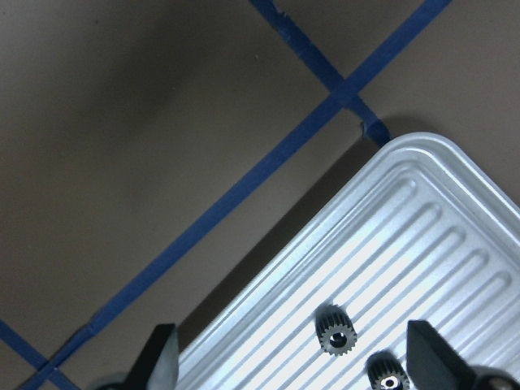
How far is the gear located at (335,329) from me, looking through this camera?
Approximately 21.5 centimeters.

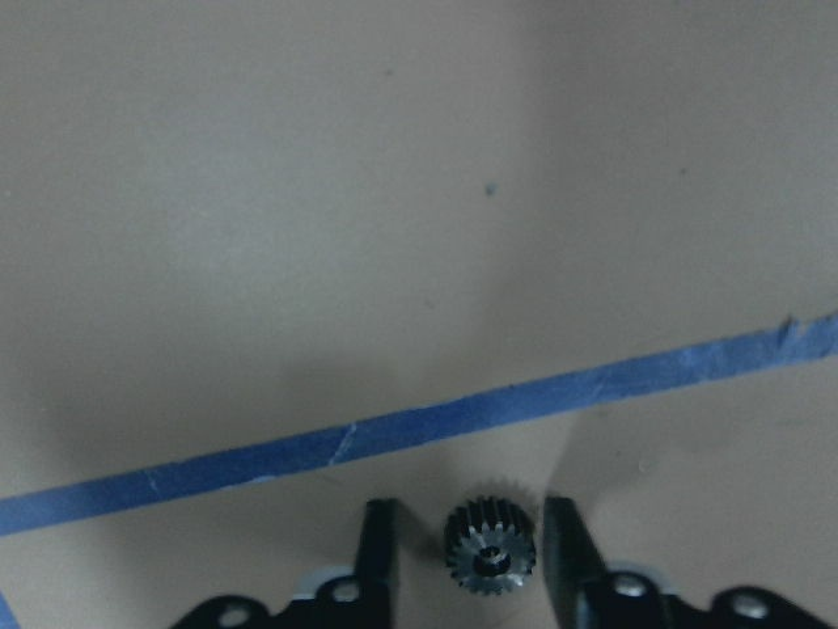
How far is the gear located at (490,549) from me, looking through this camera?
Approximately 15.1 centimeters.

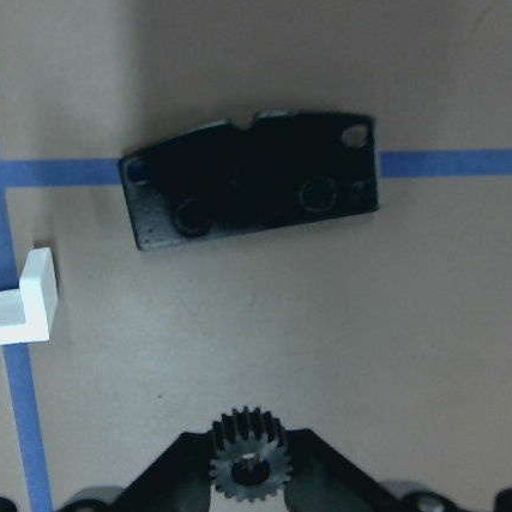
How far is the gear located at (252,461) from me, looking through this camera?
Approximately 14.1 centimeters.

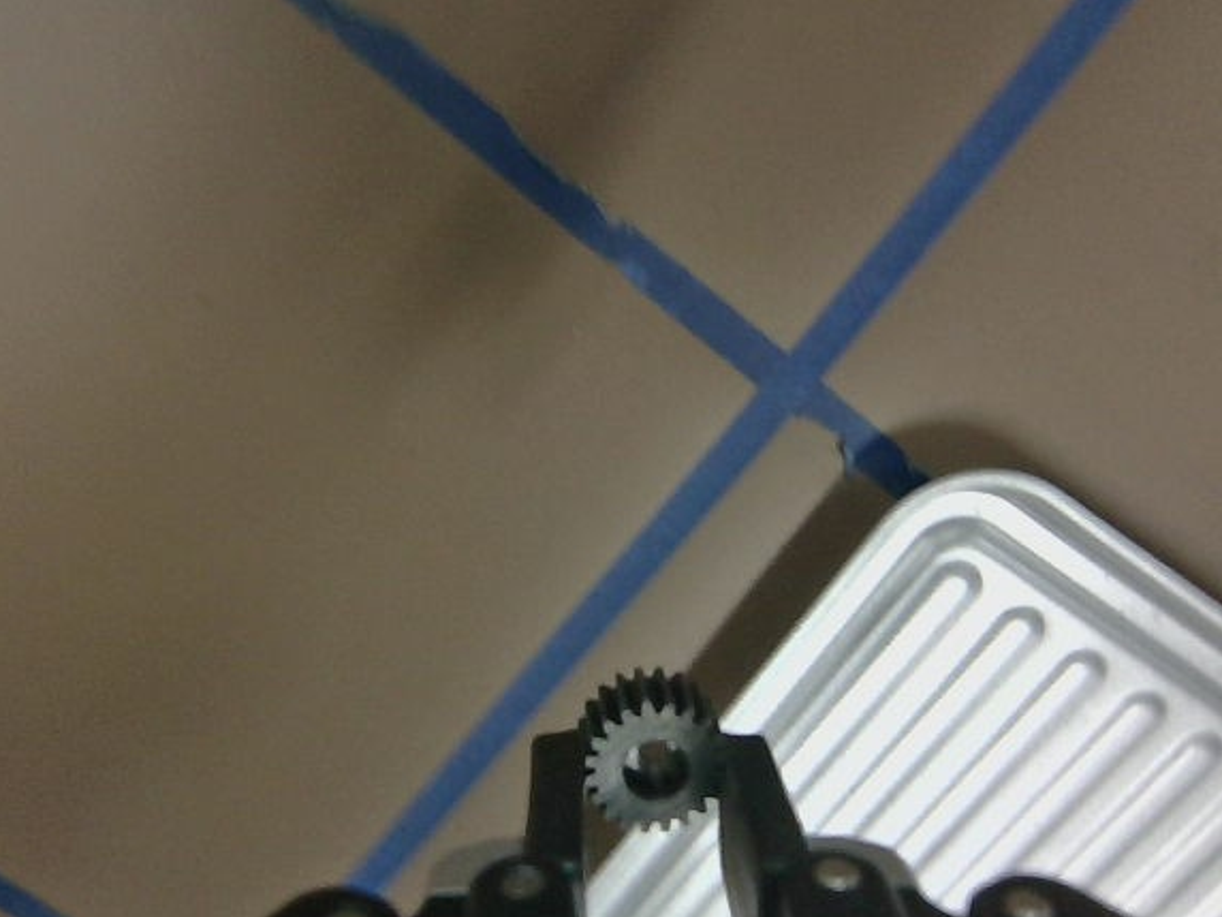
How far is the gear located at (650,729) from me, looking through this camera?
Approximately 14.3 centimeters.

